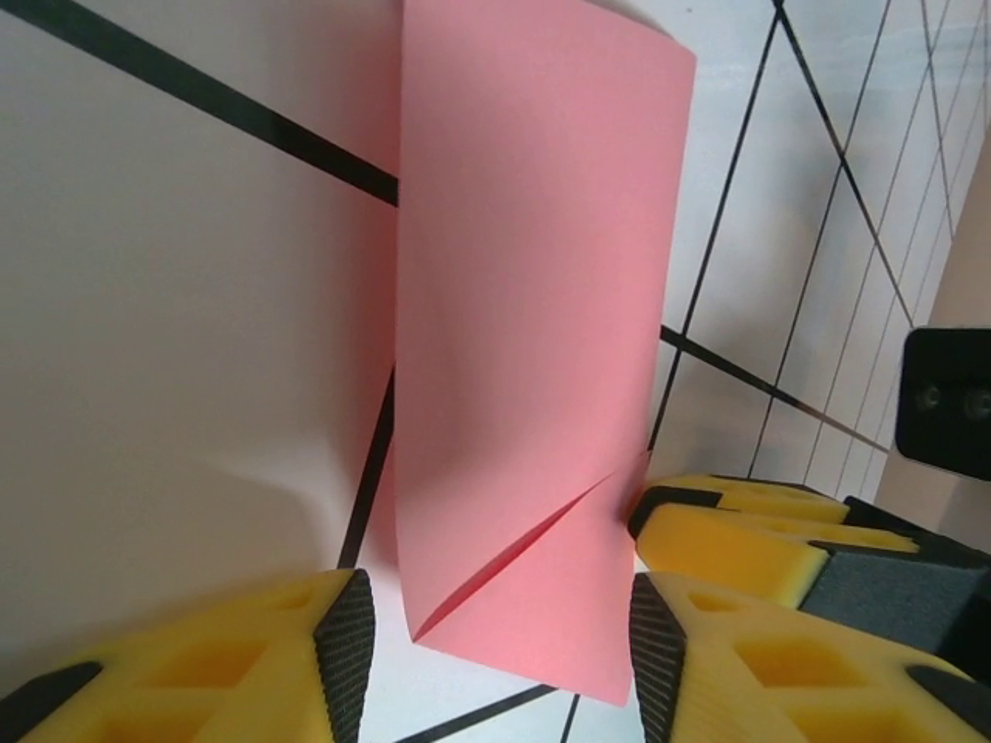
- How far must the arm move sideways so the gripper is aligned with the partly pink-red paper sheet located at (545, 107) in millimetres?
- right by 8mm
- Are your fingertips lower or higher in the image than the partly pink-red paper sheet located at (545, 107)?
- lower
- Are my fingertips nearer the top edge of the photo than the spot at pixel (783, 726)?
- yes
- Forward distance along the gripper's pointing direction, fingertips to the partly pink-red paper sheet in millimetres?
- about 52mm
